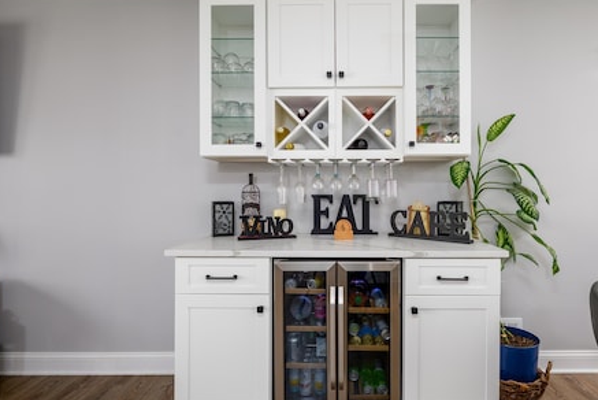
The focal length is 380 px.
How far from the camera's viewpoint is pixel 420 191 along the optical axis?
103 inches

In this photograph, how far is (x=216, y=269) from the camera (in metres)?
2.06

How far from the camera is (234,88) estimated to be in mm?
2399

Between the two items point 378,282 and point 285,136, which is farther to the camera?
point 285,136

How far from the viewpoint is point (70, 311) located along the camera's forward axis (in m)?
2.86

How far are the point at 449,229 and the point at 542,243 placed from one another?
636mm

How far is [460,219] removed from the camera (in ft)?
7.29

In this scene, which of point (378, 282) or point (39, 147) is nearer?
point (378, 282)

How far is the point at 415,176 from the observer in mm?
2612

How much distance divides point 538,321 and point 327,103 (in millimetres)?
2090

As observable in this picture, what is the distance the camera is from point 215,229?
268 cm

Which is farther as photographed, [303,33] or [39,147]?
[39,147]

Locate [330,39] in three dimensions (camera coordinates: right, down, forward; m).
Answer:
(0.20, -0.95, 2.25)

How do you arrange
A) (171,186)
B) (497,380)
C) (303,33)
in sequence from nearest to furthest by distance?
(497,380) < (303,33) < (171,186)

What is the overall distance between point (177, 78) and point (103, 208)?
41.0 inches

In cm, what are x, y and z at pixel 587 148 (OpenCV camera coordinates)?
(202, -36, 248)

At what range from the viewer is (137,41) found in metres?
2.78

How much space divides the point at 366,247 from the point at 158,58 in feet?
6.42

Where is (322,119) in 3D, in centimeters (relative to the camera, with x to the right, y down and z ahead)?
(16, -52, 247)

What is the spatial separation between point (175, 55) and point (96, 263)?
1.55 m

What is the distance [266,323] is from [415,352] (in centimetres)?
78

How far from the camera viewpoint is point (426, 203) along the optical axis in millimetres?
2618

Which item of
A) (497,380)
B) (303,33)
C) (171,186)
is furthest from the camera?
(171,186)
